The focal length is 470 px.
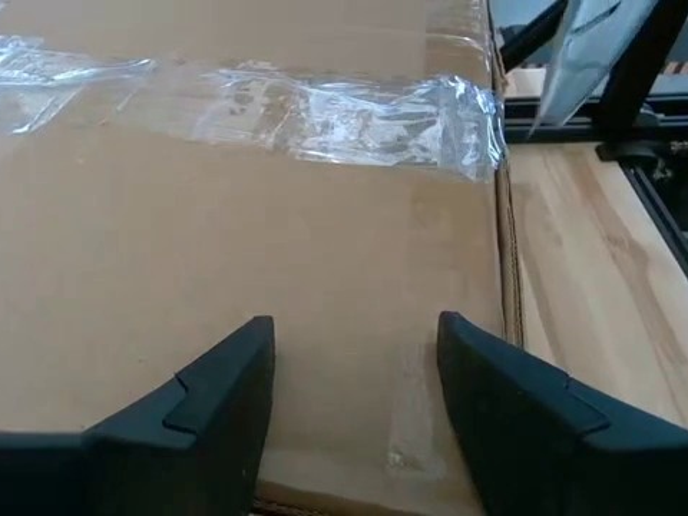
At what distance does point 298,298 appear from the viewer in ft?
0.41

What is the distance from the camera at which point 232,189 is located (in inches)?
5.95

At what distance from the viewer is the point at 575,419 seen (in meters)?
0.06

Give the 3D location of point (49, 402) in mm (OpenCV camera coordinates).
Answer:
(-68, 33, 102)

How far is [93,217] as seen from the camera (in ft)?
0.47

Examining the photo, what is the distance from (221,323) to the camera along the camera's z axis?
0.12m

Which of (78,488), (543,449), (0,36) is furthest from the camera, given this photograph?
(0,36)

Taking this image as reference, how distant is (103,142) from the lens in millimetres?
167

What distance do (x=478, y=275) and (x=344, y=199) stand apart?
48 millimetres

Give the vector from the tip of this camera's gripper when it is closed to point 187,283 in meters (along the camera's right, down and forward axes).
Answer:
(-0.047, -0.013, 0.016)

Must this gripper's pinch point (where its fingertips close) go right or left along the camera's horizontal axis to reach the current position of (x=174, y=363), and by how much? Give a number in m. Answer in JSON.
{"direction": "left", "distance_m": 0.045}

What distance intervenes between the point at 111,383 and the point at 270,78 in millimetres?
141

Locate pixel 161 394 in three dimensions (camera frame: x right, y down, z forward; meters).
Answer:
(-0.027, 0.020, 0.066)

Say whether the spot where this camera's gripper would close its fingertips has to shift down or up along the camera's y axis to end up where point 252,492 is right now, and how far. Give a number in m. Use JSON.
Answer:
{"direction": "down", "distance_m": 0.024}

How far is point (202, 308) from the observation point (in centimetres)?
12.1

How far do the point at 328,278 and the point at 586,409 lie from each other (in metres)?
0.07

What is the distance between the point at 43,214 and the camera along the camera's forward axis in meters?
0.14

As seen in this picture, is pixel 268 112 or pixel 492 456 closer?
pixel 492 456

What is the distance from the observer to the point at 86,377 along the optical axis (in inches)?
4.21

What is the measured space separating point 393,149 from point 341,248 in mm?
50

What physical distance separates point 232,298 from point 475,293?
0.213 ft

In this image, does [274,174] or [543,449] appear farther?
[274,174]

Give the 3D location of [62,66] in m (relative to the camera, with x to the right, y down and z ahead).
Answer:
(-0.128, -0.087, 0.202)

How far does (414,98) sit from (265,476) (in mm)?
150

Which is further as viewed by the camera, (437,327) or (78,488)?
(437,327)

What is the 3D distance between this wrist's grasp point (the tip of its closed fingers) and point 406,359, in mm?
13

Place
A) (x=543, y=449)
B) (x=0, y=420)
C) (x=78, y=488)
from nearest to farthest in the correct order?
(x=78, y=488) < (x=543, y=449) < (x=0, y=420)
